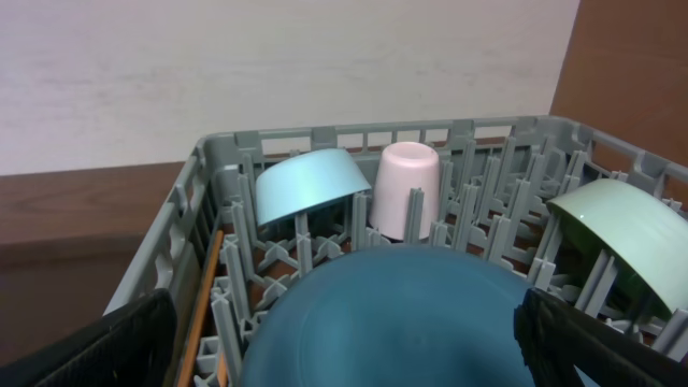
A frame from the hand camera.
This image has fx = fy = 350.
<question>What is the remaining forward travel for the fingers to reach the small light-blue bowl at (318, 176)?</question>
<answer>21.0 centimetres</answer>
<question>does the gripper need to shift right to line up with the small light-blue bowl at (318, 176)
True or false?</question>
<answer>False</answer>
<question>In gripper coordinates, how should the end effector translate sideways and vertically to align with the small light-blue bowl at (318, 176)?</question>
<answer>2.1 centimetres to the left, then 4.3 centimetres down</answer>
